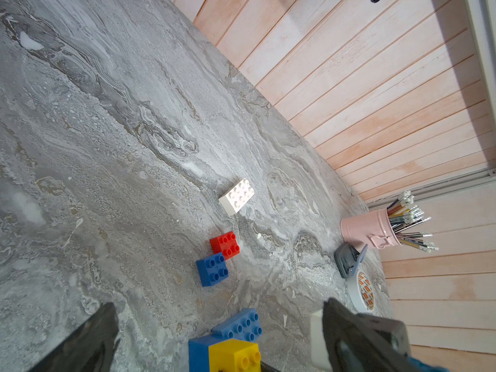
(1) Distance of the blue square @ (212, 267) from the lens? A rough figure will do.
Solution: around 26 centimeters
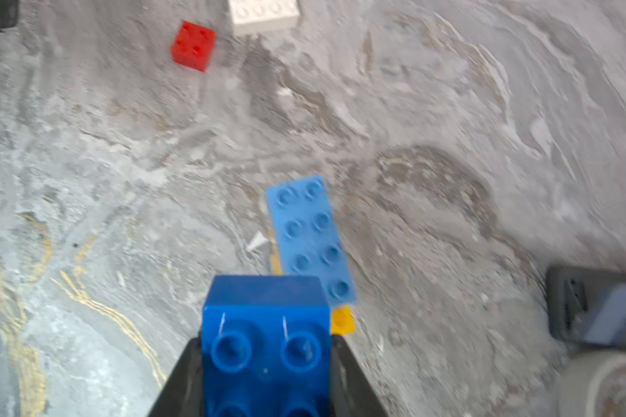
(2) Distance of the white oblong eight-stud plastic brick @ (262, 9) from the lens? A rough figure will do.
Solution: around 33 centimeters
